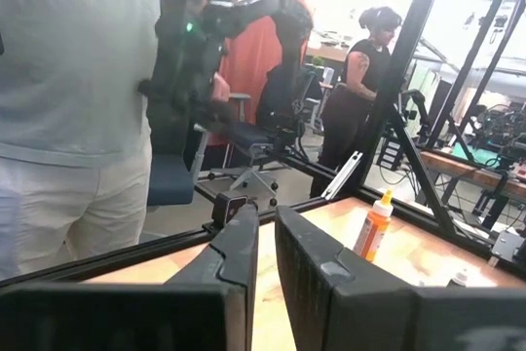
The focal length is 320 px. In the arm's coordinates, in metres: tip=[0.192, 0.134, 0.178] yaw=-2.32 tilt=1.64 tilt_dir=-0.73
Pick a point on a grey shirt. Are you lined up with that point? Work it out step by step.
Grey shirt: at (54, 112)
Spot straight below the gripper: below the picture
Error right in the picture ≈ -0.251 m
Error up in the picture ≈ 0.330 m
Picture right, in the arm's axes = (cos(yaw), sin(yaw)) = (cos(-2.32), sin(-2.32)) = (-0.681, -0.732)
Picture up, in the arm's axes = (-sin(yaw), cos(yaw)) = (0.732, -0.681)
Move = error right × picture right + error up × picture up = -0.251 × (-0.681, -0.732) + 0.330 × (0.732, -0.681) = (0.412, -0.041) m
Target = tip + move = (0.192, 0.134) + (0.412, -0.041) = (0.604, 0.093) m
Length of the move = √(0.412² + (-0.041)²) = 0.414 m
Lined up (within 0.02 m)? 0.414 ≥ 0.02, so no
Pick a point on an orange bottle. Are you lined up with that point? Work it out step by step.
Orange bottle: at (379, 215)
Spot straight below the gripper: below the picture
Error right in the picture ≈ 0.218 m
Error up in the picture ≈ 0.313 m
Picture right, in the arm's axes = (cos(yaw), sin(yaw)) = (cos(-2.32), sin(-2.32)) = (-0.681, -0.732)
Picture up, in the arm's axes = (-sin(yaw), cos(yaw)) = (0.732, -0.681)
Move = error right × picture right + error up × picture up = 0.218 × (-0.681, -0.732) + 0.313 × (0.732, -0.681) = (0.081, -0.373) m
Target = tip + move = (0.192, 0.134) + (0.081, -0.373) = (0.273, -0.239) m
Length of the move = √(0.081² + (-0.373)²) = 0.382 m
Lined up (within 0.02 m)? 0.382 ≥ 0.02, so no
